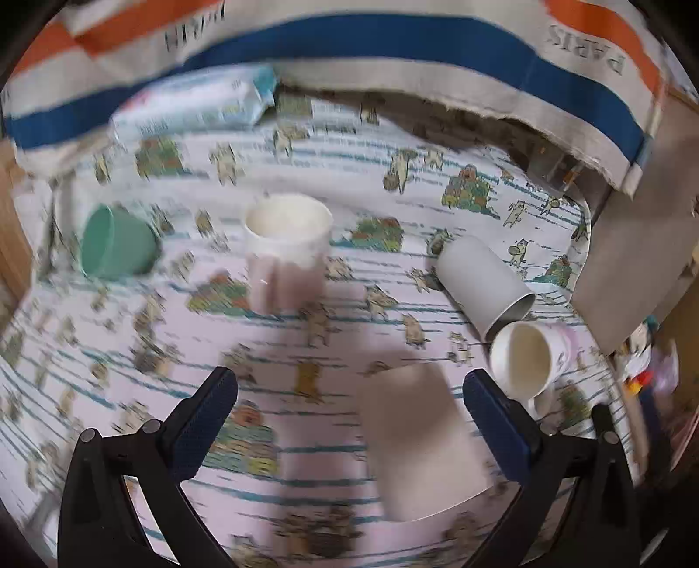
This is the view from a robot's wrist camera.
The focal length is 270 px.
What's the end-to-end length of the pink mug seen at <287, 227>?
118 millimeters.
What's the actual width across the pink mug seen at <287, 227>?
73 millimeters.
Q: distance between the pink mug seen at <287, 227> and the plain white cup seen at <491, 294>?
218 millimeters.
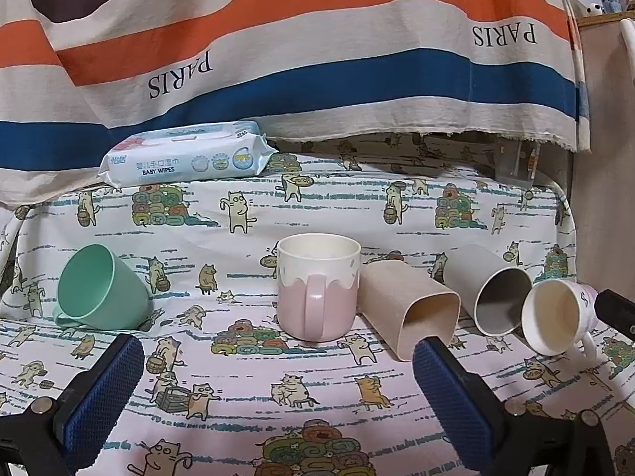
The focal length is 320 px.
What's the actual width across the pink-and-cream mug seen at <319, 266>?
75 millimeters.
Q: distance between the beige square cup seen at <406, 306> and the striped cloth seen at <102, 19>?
495 millimeters.
